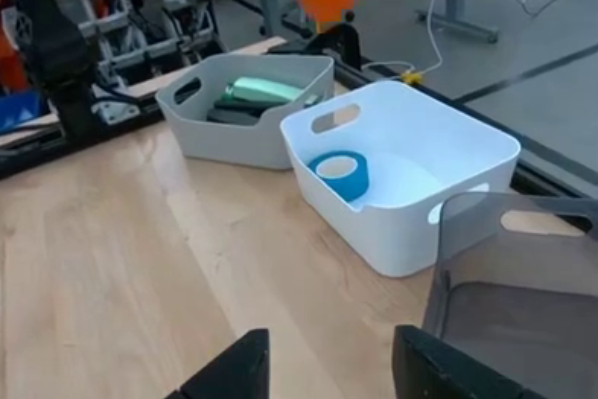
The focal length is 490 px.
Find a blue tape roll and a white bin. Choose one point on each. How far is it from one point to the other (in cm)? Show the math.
Blue tape roll: at (338, 166), depth ≈ 50.7 cm
White bin: at (437, 154), depth ≈ 49.1 cm
Offset across the image ≈ 9.8 cm
Depth offset = 50.7 − 49.1 = 1.6 cm
Distance = √(offset across the image² + depth offset²) = √(9.8² + 1.6²) = 9.9 cm
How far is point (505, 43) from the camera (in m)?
2.903
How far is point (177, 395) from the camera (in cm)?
7.3
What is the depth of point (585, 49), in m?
2.665
